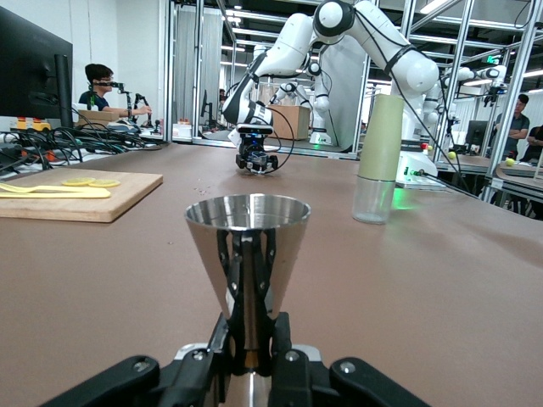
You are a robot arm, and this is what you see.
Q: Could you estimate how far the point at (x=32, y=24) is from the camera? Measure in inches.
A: About 43.8 inches.
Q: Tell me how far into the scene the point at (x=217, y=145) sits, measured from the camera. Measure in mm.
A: 2382 millimeters or so.
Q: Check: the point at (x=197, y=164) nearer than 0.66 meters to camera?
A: Nope
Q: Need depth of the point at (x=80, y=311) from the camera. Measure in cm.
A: 27.1 centimeters or so.
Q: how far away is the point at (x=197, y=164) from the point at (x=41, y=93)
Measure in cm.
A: About 63.4 centimeters apart.
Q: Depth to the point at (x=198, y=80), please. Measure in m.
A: I'd say 2.328 meters.
